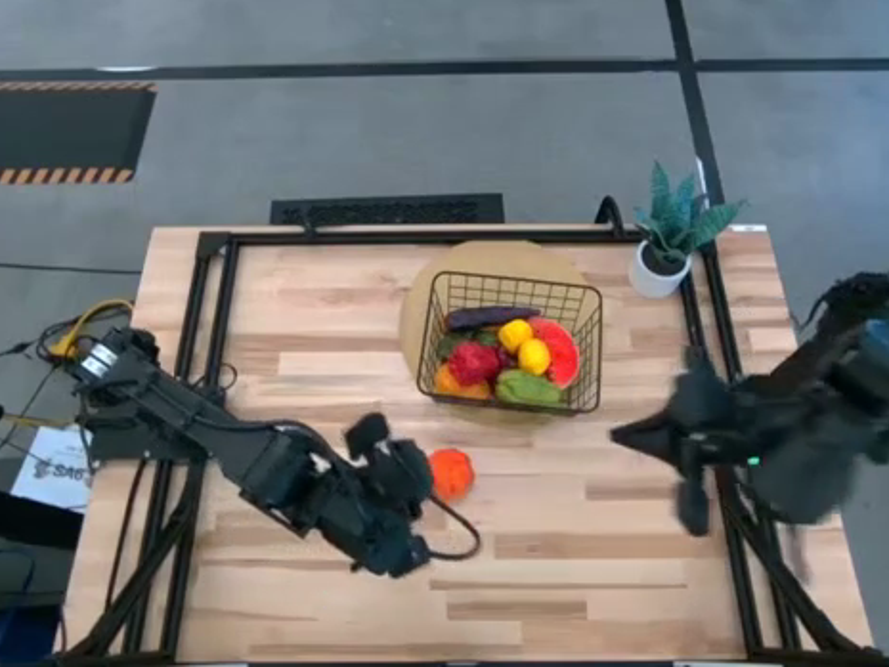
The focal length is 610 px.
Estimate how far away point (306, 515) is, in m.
0.566
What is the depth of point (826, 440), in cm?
43.9
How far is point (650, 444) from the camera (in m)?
0.584
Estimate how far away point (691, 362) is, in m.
0.598
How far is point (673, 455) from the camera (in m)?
0.564
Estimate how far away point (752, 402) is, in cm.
54.2
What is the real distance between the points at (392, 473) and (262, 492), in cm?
15.0
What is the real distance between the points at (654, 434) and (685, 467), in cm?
4.1
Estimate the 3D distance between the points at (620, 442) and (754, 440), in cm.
13.4
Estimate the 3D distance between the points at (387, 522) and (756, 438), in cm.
33.5
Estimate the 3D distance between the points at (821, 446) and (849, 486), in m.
0.033
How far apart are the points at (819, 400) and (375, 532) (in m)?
0.390
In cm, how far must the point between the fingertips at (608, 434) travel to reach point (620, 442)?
1.5
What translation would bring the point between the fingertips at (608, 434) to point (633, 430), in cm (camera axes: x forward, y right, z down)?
-1.7, 2.1, -0.7
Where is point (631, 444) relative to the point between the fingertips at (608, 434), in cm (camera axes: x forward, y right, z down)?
-2.2, 1.7, 0.6
